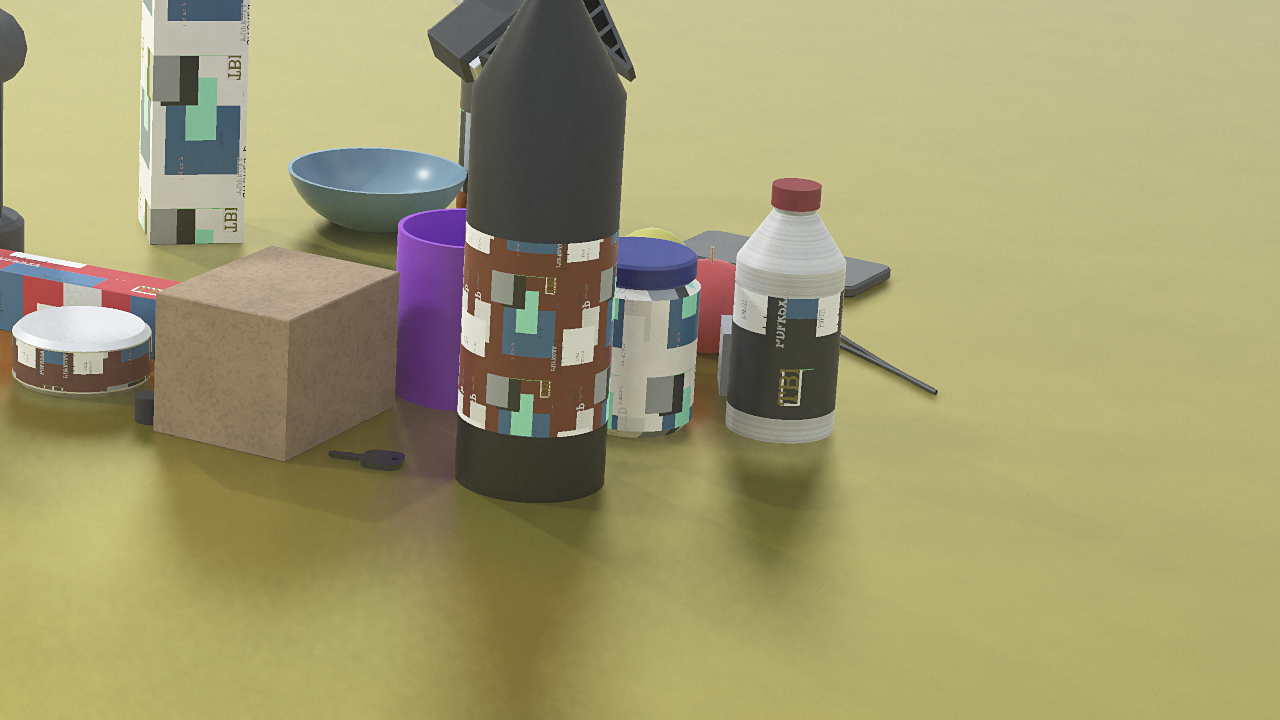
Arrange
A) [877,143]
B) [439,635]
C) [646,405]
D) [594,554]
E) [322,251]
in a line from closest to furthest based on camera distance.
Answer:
[439,635] < [594,554] < [646,405] < [322,251] < [877,143]

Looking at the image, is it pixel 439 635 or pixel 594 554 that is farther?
pixel 594 554

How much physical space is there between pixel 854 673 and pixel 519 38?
415mm

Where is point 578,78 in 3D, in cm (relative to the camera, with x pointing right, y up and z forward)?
(-3.4, 15.7, 202.0)

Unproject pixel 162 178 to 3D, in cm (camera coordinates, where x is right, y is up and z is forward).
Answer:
(-33.2, 12.6, 252.4)

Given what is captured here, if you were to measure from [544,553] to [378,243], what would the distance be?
24.08 inches

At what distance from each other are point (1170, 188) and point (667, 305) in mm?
792

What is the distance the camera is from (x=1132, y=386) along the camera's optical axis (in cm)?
236.0

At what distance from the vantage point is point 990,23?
3397mm

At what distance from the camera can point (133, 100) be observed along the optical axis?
9.601 ft

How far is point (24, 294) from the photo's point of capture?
2319 millimetres

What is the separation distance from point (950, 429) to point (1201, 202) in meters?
0.635

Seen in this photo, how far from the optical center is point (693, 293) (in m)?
2.191

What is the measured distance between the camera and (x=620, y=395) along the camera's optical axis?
2191 mm

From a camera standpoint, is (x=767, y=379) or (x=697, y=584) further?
(x=767, y=379)

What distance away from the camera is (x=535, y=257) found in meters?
2.039

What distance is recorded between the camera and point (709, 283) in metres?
2.344
